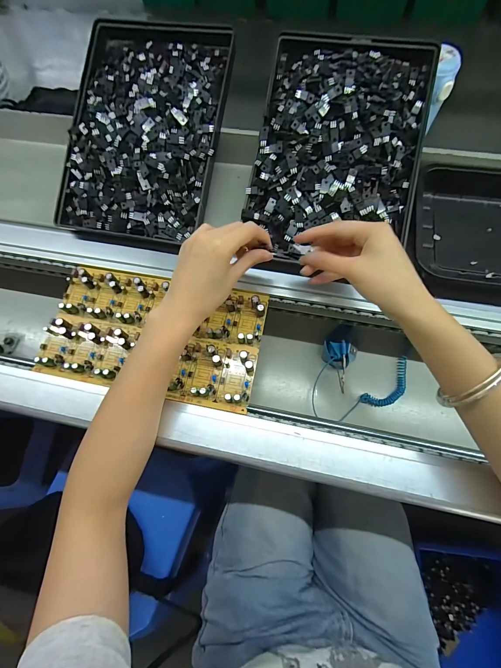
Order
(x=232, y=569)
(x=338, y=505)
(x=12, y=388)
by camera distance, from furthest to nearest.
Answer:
1. (x=338, y=505)
2. (x=232, y=569)
3. (x=12, y=388)

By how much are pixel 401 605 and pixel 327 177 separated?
556mm

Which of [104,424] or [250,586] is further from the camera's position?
[250,586]

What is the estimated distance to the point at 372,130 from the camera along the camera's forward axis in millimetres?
346

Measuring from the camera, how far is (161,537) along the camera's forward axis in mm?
526

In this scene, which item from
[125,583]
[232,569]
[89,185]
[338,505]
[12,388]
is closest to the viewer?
[125,583]

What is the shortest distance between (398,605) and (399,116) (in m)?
0.619

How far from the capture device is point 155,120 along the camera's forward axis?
1.213ft

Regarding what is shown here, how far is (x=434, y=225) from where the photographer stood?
0.385 m

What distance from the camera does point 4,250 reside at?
413 mm

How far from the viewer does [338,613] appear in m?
0.396

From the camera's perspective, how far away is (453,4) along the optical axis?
167.5 centimetres

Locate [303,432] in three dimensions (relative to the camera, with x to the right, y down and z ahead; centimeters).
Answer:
(5.7, 10.4, 31.6)

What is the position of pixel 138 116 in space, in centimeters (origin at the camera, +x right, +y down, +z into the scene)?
(-13.9, -27.1, 37.0)

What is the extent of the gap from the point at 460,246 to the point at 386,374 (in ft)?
0.637

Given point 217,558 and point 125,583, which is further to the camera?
point 217,558

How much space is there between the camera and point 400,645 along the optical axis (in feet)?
1.250

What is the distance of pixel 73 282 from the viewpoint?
39.7 cm

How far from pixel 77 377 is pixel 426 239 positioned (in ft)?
1.534

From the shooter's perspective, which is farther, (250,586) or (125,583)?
(250,586)

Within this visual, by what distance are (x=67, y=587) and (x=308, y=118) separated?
508 mm

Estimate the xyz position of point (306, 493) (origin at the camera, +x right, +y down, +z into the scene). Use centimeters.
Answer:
(8.8, 25.1, 46.9)

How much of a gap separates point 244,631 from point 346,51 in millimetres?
738
